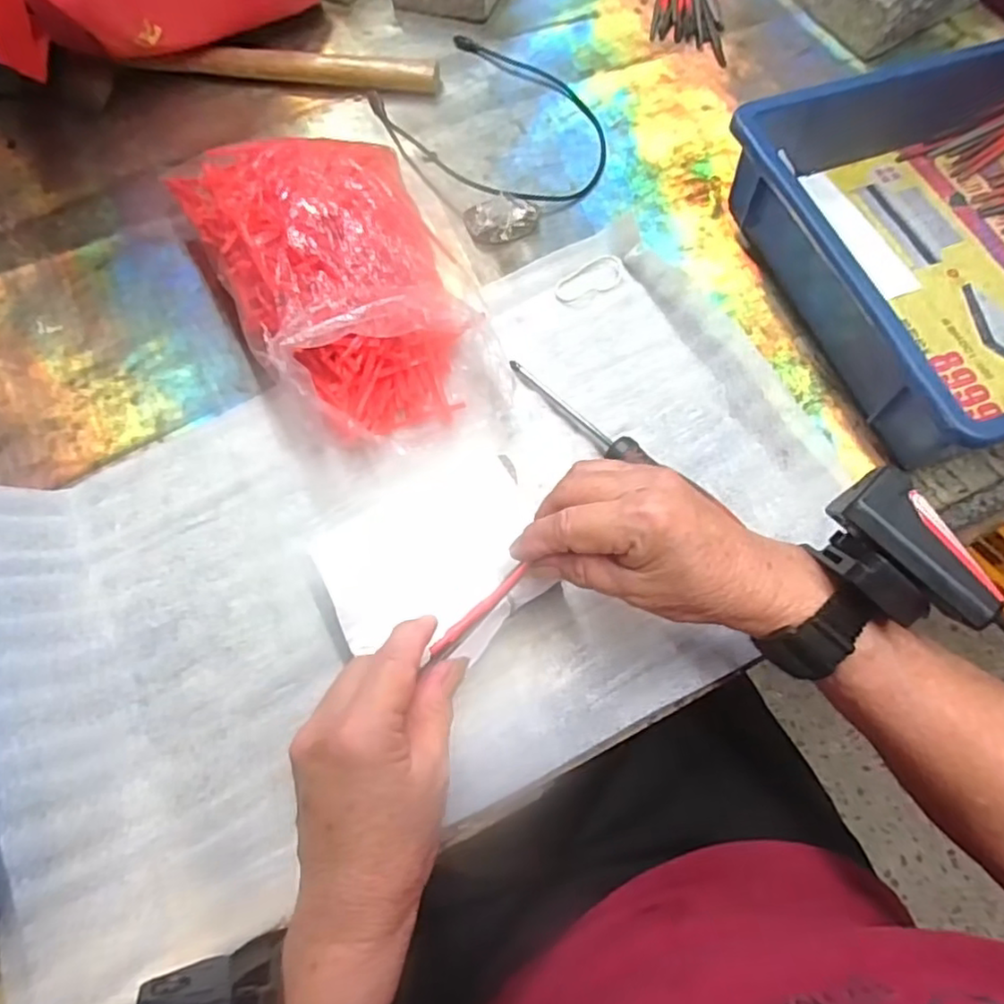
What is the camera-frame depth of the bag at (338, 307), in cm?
44.7
